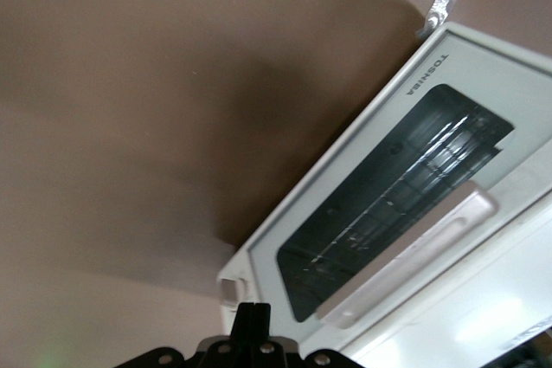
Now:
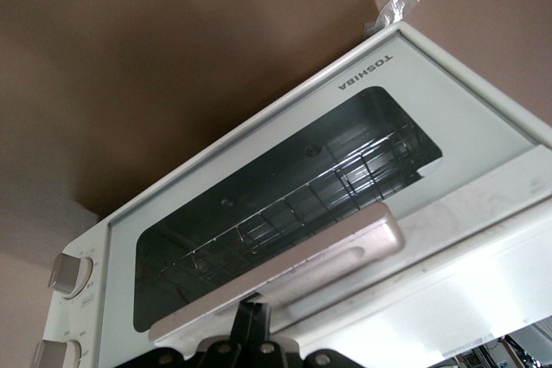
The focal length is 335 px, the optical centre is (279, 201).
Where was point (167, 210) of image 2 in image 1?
[292, 228]
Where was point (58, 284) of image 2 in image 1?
[227, 301]
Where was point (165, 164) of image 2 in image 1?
[277, 192]
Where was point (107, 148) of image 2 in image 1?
[234, 192]
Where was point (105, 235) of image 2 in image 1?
[247, 259]
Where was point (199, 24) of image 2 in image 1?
[284, 81]
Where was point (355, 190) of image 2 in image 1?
[443, 171]
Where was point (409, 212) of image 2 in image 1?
[497, 181]
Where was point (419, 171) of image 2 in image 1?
[497, 145]
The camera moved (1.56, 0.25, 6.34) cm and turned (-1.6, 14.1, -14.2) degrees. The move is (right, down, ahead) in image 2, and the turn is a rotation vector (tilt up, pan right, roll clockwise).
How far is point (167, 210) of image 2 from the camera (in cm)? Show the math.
Same point in image 1: (292, 228)
Lens distortion: small
Corrected for the turn = (292, 228) rotated by (1.6, -14.1, 14.2) degrees = (203, 211)
Shift in x = 203 − 167 = 36 px
Pixels from centre = 203 − 279 = -76 px
Depth = (focal length × move right − pixels from centre × move ahead) ÷ shift = (335 × 1.56 − (-76) × 6.34) ÷ 36 = (522.6 − (-481.84)) ÷ 36 = 1004.44 ÷ 36 = 27.9 cm
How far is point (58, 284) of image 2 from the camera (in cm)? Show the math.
Same point in image 1: (227, 301)
Lens distortion: small
Corrected for the turn = (227, 301) rotated by (1.6, -14.1, 14.2) degrees = (115, 271)
Shift in x = 115 − 58 = 57 px
Pixels from centre = 115 − 279 = -164 px
Depth = (focal length × move right − pixels from centre × move ahead) ÷ shift = (335 × 1.56 − (-164) × 6.34) ÷ 57 = (522.6 − (-1039.76)) ÷ 57 = 1562.36 ÷ 57 = 27.4 cm
